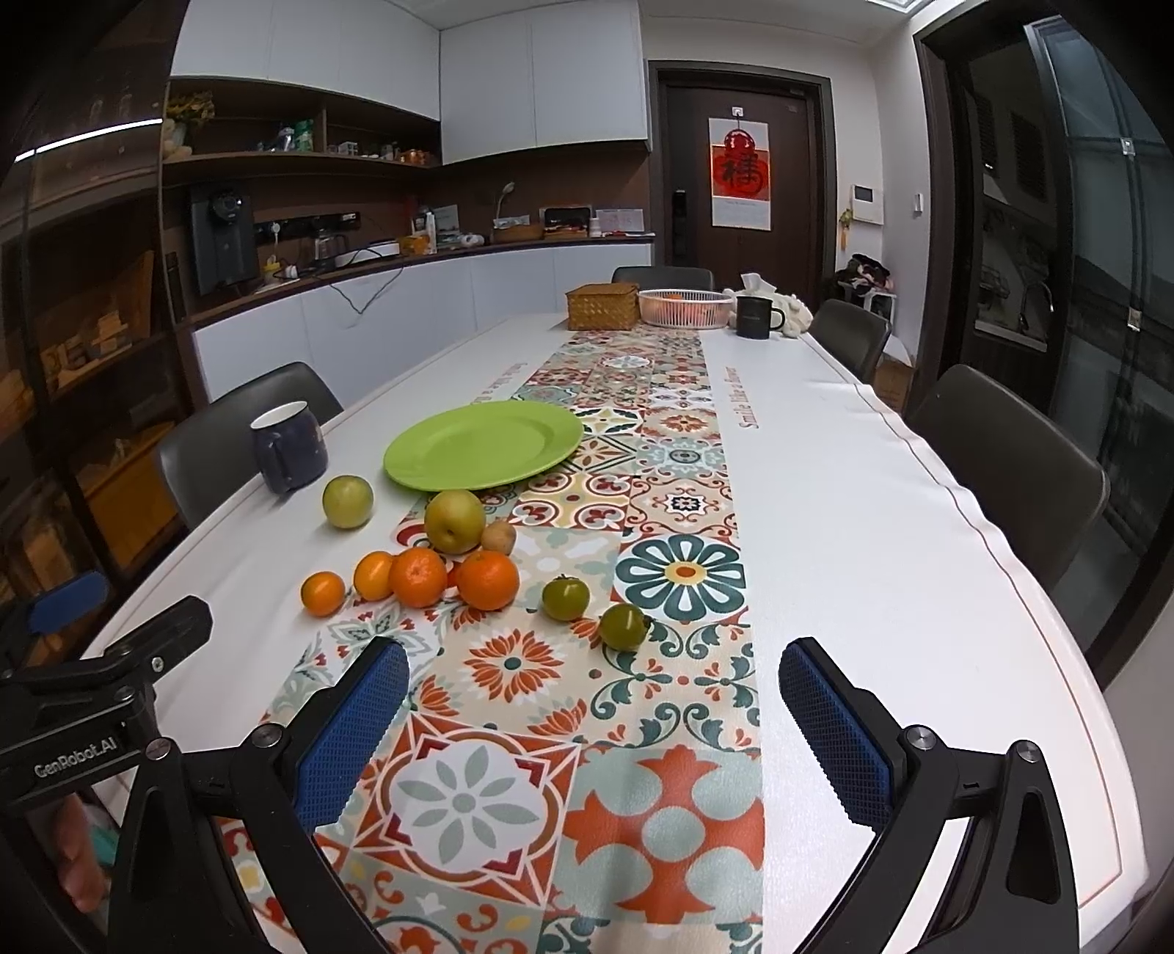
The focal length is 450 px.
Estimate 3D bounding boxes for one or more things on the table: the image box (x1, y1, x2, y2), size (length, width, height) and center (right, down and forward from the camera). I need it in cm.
- green tomato: [599, 603, 650, 652], [2.6, 1.8, 2.3], [2.2, 9.0, 24.9] cm
- green tomato: [542, 576, 590, 622], [2.9, 1.7, 2.5], [-1.3, 7.9, 27.0] cm
- orange fruit: [456, 550, 519, 611], [3.9, 2.6, 3.4], [-6.4, 7.1, 28.0] cm

